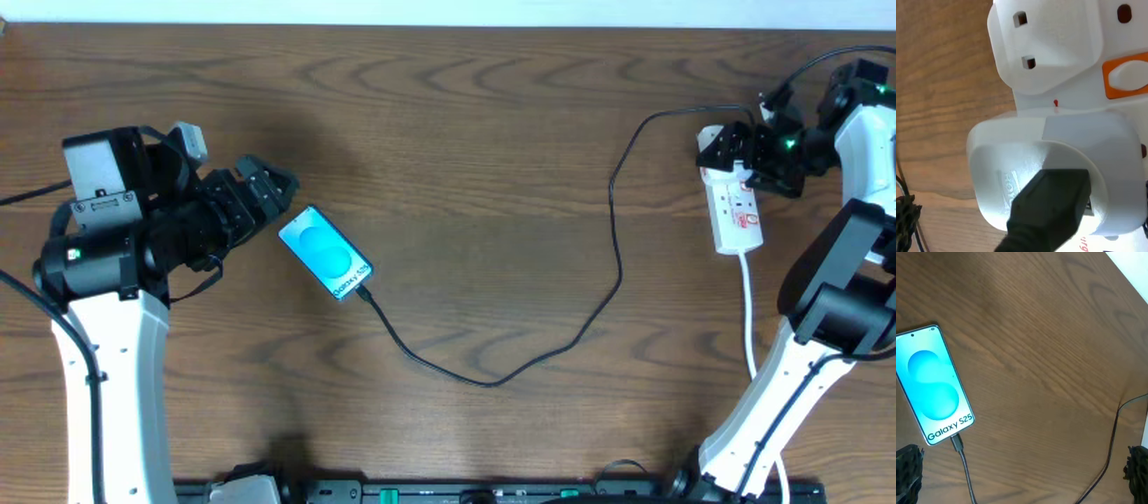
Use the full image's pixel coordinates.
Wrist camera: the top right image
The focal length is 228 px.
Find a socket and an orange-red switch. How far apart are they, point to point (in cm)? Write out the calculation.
Socket: at (1077, 42), depth ≈ 8.9 cm
Orange-red switch: at (1132, 74), depth ≈ 8.8 cm
Offset in the image plane ≈ 2.5 cm
Depth offset = 8.9 − 8.8 = 0.1 cm
Distance = √(offset in the image plane² + depth offset²) = √(2.5² + 0.1²) = 2.5 cm
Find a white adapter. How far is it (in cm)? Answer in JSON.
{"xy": [1027, 157], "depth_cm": 7.7}
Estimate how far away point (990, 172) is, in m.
0.087
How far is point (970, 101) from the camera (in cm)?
15.4
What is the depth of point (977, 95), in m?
0.151
